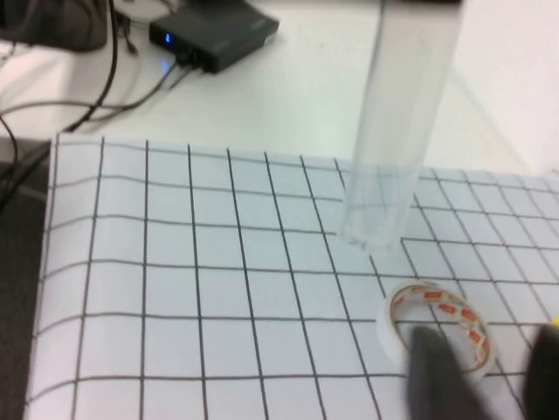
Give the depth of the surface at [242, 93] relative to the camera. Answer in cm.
60.7
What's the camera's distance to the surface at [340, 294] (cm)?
41.8
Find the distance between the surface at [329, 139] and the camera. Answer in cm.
58.1
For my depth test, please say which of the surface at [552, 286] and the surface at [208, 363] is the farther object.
surface at [552, 286]
